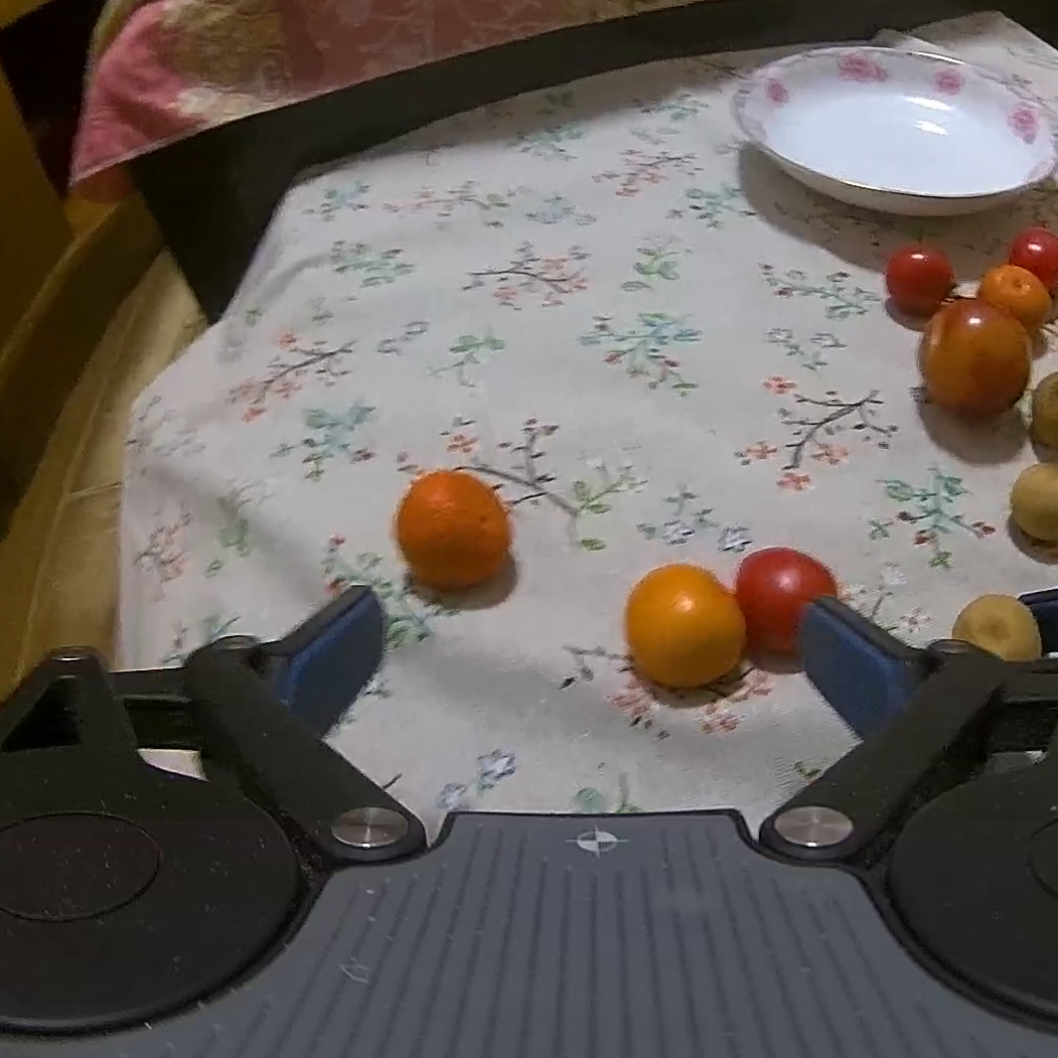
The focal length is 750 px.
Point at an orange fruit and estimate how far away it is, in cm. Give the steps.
Position in the image: (685, 623)
Opposite edges: (669, 564), (699, 685)
Span in the image = √((699 − 669)² + (685 − 564)²) = 125 px
Actual span ≈ 3.4 cm
Distance = focal length × actual span ÷ span in the image = 750 × 3.4 ÷ 125 = 20.4 cm
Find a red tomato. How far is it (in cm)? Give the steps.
Position in the image: (774, 587)
Opposite edges: (748, 631), (806, 555)
Span in the image = √((806 − 748)² + (631 − 555)²) = 96 px
Actual span ≈ 2.6 cm
Distance = focal length × actual span ÷ span in the image = 750 × 2.6 ÷ 96 = 20.3 cm
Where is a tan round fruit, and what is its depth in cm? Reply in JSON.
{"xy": [998, 623], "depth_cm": 17.4}
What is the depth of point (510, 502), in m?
0.254
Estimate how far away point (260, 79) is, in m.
0.409
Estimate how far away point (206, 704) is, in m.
0.077
